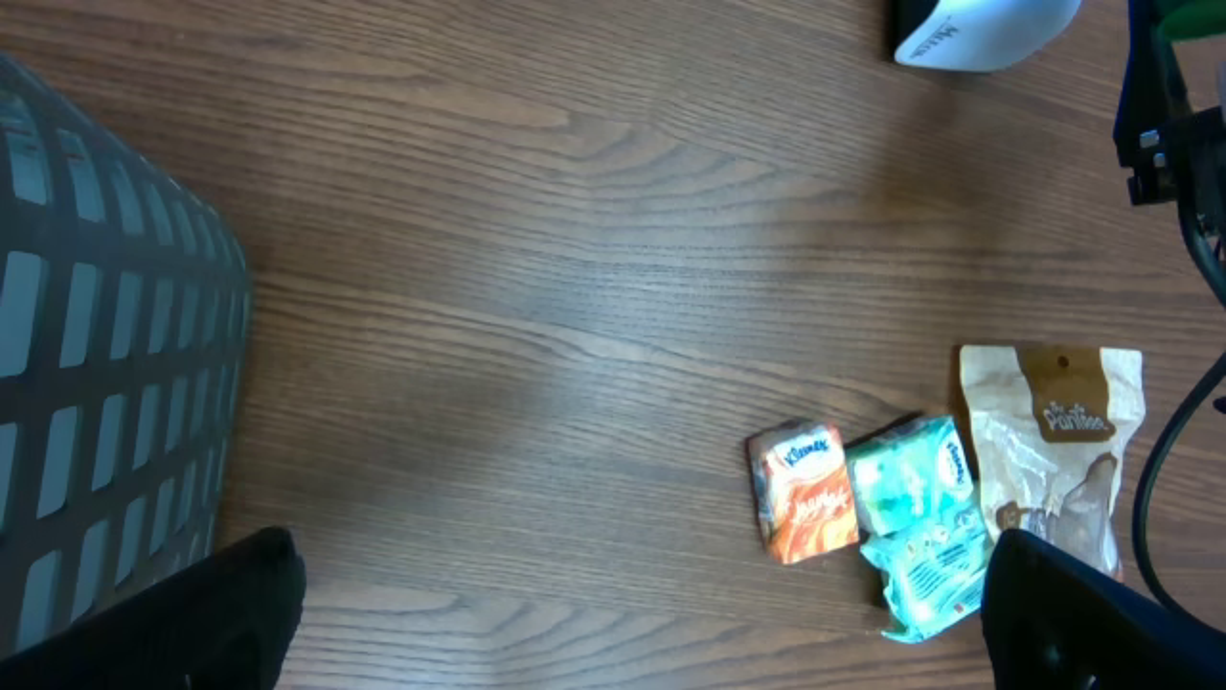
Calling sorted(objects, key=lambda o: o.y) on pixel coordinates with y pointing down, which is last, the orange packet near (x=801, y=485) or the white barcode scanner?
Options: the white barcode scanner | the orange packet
the orange packet
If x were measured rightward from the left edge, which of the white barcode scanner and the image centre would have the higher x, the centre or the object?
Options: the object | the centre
the object
